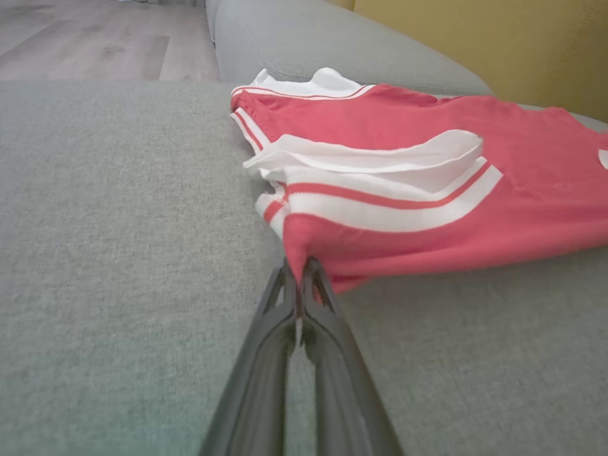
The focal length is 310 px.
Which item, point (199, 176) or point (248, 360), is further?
point (199, 176)

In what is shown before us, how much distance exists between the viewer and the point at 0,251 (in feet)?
0.42

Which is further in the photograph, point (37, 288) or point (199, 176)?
point (199, 176)

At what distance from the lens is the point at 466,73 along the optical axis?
711 mm

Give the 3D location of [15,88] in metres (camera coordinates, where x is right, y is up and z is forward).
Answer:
(-0.259, 0.125, 0.265)

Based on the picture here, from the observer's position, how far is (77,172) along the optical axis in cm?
17.2

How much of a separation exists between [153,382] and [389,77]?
637 mm

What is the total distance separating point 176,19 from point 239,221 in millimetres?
2875

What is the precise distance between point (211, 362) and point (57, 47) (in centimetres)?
207.7

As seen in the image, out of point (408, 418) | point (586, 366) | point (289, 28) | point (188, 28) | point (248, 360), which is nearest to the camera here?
point (248, 360)

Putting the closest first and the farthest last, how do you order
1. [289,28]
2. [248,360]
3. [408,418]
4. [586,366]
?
[248,360] → [408,418] → [586,366] → [289,28]

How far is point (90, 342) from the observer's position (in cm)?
10.7

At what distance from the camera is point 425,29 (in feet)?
3.20

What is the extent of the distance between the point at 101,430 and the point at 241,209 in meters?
0.11

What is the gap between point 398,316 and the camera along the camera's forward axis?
13.8 centimetres

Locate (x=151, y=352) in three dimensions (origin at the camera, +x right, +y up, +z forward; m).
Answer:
(-0.056, -0.045, 0.109)

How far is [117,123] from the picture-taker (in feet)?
0.72

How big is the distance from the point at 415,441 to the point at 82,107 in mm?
306

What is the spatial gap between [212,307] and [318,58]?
1.901 feet

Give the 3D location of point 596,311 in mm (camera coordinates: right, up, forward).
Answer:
(158, -45, 162)

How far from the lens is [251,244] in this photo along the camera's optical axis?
152 mm

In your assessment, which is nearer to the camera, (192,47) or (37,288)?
(37,288)

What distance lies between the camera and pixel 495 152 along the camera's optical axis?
256mm
